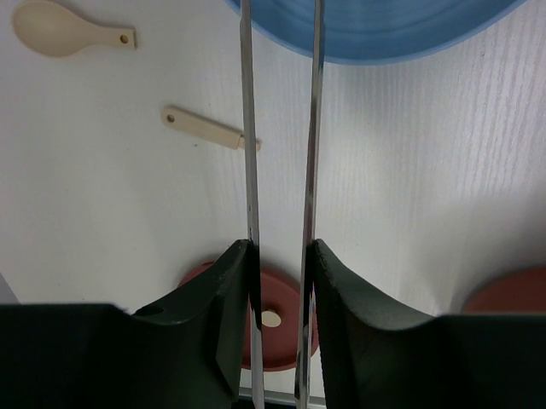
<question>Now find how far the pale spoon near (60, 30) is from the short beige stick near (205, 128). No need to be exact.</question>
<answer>4 in</answer>
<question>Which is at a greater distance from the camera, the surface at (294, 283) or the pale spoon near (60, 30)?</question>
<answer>The surface at (294, 283), by depth.</answer>
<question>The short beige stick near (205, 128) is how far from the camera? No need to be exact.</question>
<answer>9 in or so.</answer>
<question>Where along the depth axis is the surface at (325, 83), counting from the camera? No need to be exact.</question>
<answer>Roughly 8 in from the viewpoint.</answer>
